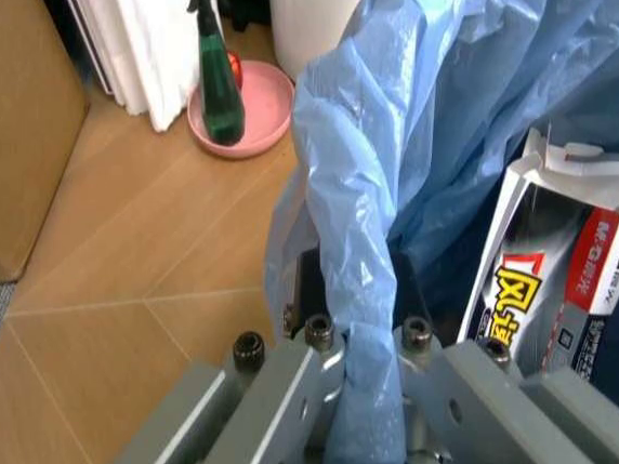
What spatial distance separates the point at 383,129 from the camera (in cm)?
12.0

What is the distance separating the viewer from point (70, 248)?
56.8cm

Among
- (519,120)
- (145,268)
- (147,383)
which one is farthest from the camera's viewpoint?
(145,268)

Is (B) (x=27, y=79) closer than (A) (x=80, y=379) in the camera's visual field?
No

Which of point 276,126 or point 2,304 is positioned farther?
point 276,126

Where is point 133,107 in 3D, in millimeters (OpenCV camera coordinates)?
(-342, -182, 698)

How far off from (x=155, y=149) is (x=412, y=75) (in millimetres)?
640

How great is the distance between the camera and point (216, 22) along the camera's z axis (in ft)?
1.87

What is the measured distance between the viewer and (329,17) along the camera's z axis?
63.2 cm

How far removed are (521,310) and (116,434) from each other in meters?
0.46

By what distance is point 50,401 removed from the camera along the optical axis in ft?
1.50

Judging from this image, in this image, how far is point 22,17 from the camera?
0.56 metres

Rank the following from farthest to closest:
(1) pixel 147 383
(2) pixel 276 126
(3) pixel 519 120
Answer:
(2) pixel 276 126
(1) pixel 147 383
(3) pixel 519 120

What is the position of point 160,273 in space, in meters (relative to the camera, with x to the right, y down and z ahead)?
(-0.227, 0.048, 0.544)

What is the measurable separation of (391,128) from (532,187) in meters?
0.12

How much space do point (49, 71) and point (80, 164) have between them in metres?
0.12

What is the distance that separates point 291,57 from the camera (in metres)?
0.73

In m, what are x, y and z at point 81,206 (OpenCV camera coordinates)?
(-0.388, -0.033, 0.609)

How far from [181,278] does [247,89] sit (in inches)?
13.51

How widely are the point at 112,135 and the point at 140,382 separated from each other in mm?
395

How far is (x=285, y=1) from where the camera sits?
2.191ft

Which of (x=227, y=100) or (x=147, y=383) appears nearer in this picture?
(x=147, y=383)

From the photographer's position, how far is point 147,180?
0.63 metres
